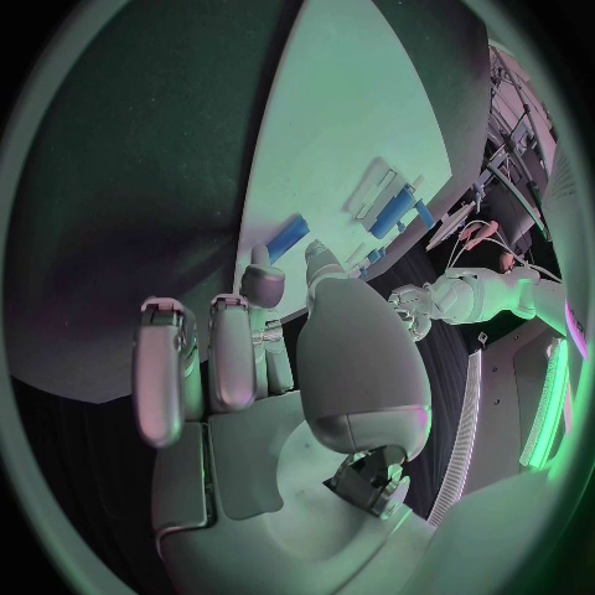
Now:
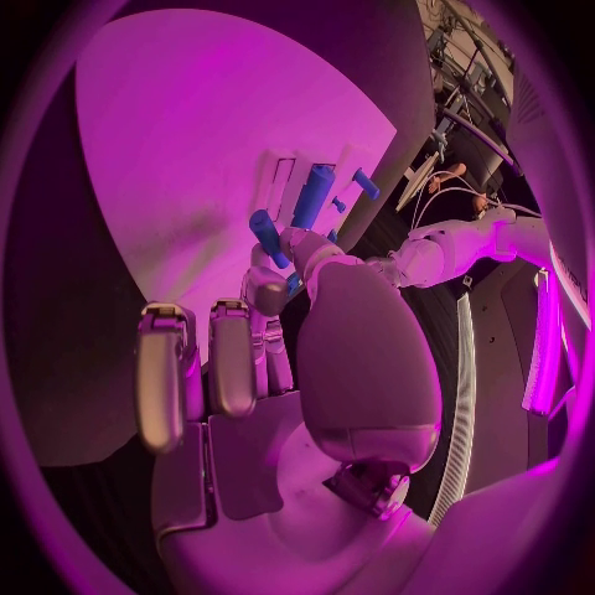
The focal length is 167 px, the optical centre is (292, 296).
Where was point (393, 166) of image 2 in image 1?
[440, 206]
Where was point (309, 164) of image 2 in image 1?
[403, 181]
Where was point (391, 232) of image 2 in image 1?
[417, 270]
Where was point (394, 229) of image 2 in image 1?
[420, 269]
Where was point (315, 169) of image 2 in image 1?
[405, 187]
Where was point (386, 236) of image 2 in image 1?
[412, 272]
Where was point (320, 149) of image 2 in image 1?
[404, 172]
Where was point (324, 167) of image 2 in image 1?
[409, 189]
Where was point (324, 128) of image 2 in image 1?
[413, 156]
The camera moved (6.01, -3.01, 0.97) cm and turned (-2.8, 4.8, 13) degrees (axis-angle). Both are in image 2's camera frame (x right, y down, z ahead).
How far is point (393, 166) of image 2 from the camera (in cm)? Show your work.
In image 1: (440, 206)
Lens distortion: too large to triangulate
Depth by eye ~ 35.5 cm
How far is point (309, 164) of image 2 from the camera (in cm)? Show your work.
In image 1: (403, 181)
Lens distortion: too large to triangulate
Depth by eye ~ 12.1 cm
